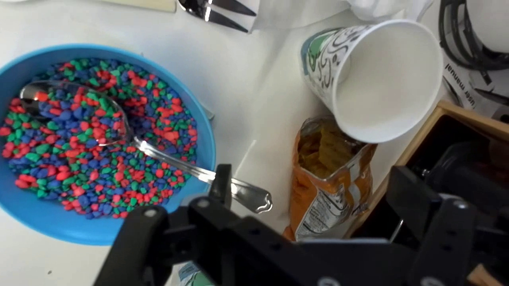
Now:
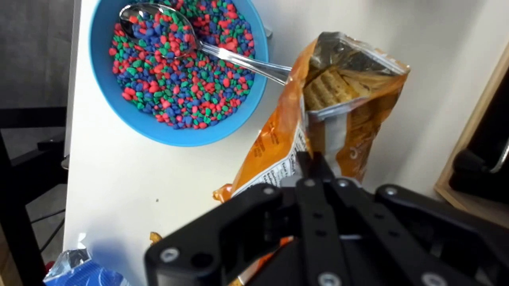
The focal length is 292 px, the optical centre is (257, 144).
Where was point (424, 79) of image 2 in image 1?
hidden
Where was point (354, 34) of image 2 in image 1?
[291, 126]
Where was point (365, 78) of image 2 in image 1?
hidden
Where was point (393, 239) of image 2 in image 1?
on the gripper
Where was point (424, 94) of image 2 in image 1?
hidden
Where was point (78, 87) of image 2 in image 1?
out of view
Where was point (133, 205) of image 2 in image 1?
[13, 281]
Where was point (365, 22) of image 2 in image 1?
[302, 118]
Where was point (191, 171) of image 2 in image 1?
hidden
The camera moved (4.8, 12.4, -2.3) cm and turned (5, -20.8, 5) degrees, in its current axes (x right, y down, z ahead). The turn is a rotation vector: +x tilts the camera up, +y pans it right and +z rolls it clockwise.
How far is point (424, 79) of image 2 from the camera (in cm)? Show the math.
Same point in image 1: hidden, so can't triangulate
Depth by eye ≈ 33.9 cm
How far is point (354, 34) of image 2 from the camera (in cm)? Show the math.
Same point in image 1: (291, 126)
Lens distortion: small
With the camera's turn undone = (291, 126) rotated by (-5, 20.8, -5) degrees = (408, 143)
Parallax in y = 143 - 34 = 109 px
Pixels from centre = 143 - 144 = -1 px
Depth = (focal length · move down - pixels from centre · move ahead) / parallax = (292 · 12.4 - (-1) · (-2.3)) / 109 = (3620.8 - 2.3) / 109 = 3618.5 / 109 = 33.2 cm
